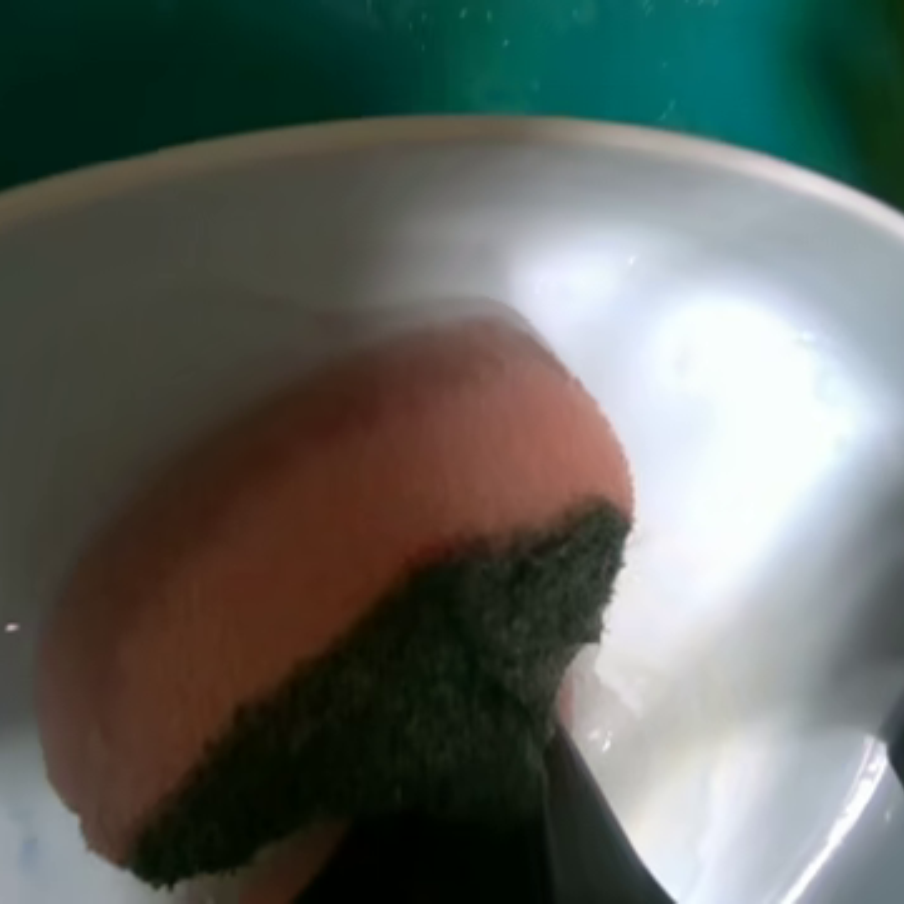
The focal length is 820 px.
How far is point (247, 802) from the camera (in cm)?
7.3
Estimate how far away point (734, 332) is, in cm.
8.7
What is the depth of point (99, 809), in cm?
7.9
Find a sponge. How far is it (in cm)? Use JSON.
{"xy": [320, 626], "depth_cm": 7.2}
